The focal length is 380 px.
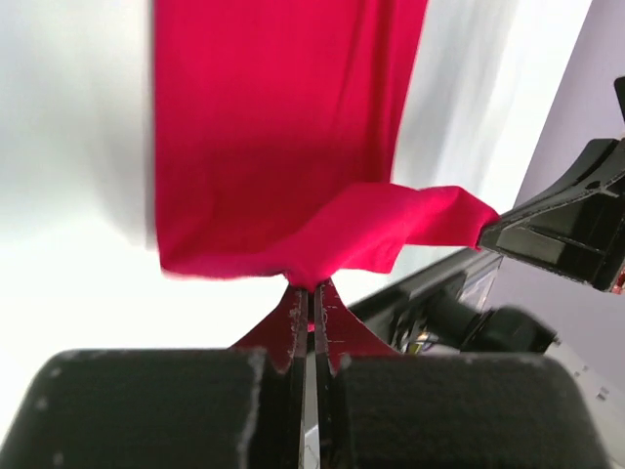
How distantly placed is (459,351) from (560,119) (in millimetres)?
441

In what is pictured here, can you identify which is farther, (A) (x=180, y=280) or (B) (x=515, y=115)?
(B) (x=515, y=115)

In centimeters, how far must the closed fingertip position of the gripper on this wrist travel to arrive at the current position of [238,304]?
12.6

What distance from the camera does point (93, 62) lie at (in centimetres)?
14.8

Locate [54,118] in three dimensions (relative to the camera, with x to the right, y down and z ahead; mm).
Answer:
(-100, -44, 147)

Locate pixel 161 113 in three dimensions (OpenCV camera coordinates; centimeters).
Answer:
(-7.0, -5.5, 17.6)

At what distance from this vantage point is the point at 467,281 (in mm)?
628

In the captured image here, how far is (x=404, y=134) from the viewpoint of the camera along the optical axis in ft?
1.071

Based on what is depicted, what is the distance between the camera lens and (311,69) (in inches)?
8.80

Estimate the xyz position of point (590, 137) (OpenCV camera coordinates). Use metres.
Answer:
(0.456, -0.157, 0.617)

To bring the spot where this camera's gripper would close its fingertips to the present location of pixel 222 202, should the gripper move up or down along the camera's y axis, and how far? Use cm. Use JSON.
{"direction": "up", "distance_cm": 3.6}

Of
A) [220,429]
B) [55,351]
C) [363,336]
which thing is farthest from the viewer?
[55,351]

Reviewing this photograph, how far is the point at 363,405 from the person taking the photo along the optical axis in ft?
0.102

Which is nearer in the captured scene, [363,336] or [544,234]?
[363,336]

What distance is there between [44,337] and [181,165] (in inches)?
4.15

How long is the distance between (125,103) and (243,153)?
6.9 cm

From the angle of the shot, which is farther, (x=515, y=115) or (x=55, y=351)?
(x=515, y=115)

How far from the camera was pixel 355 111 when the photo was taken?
0.267 m

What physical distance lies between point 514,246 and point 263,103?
0.614ft

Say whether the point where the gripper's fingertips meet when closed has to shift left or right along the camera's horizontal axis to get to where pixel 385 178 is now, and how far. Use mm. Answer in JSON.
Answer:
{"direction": "right", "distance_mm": 63}

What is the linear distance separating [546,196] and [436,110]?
13.7 centimetres

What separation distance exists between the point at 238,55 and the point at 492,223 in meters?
0.189

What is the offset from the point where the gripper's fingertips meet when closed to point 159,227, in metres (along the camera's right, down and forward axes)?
(-0.078, -0.021, 0.049)

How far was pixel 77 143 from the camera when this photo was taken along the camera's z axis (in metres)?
0.156

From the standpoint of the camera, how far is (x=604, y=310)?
2.149 feet

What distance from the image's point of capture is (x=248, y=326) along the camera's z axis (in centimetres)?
28.0

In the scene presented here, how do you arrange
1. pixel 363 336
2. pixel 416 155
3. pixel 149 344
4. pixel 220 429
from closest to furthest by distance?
pixel 220 429
pixel 363 336
pixel 149 344
pixel 416 155
